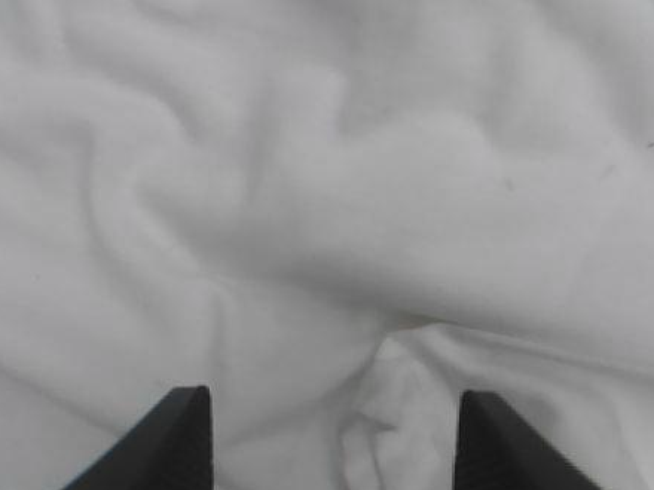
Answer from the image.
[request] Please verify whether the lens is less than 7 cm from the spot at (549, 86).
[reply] no
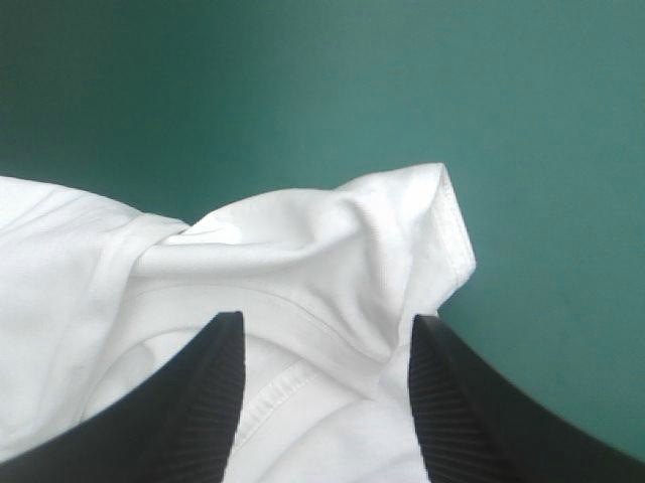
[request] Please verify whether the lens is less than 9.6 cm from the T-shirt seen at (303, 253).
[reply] no
